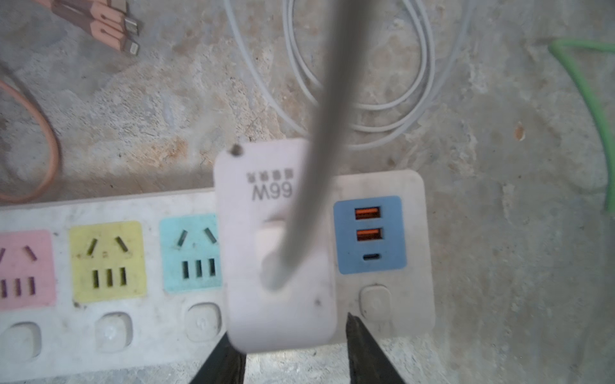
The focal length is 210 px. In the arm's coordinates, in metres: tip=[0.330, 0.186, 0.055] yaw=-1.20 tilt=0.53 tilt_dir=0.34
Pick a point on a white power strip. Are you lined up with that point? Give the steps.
White power strip: pixel (156, 320)
Spot straight below the gripper: (292, 297)
Error right in the picture ~ -0.065 m
Error up in the picture ~ -0.001 m
Picture right, in the arm's axes = (cos(yaw), sin(yaw)) = (cos(-1.20), sin(-1.20)) = (0.362, -0.932)
Picture up, in the arm's axes = (-sin(yaw), cos(yaw)) = (0.932, 0.362)
Move = error right * picture right + error up * picture up = -0.065 * (0.362, -0.932) + (-0.001) * (0.932, 0.362) = (-0.024, 0.060) m
New position = tip + move = (0.330, 0.186) + (-0.024, 0.060) = (0.306, 0.246) m
Distance to move = sqrt((-0.024)**2 + 0.060**2) = 0.065 m
Lined up (within 0.02 m)? 0.065 >= 0.02, so no
